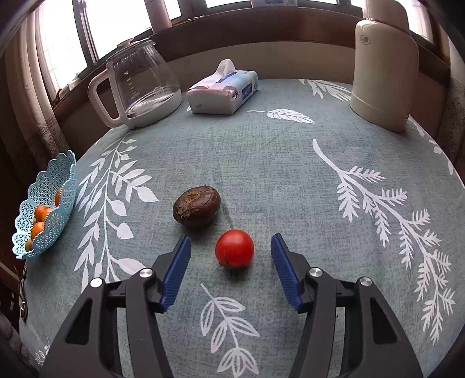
<question>To grasp the dark brown fruit, what opening width is needed?</question>
<answer>Around 1.6 inches.</answer>
<question>The red tomato @ 234,246: how wide?</question>
<answer>Around 1.0 inches.</answer>
<question>Work out how far the dark brown fruit @ 197,205 is from the red tomato @ 234,246.</question>
<answer>Around 1.8 inches.</answer>
<question>depth of the red tomato @ 234,246</question>
<answer>Around 4.4 inches.</answer>
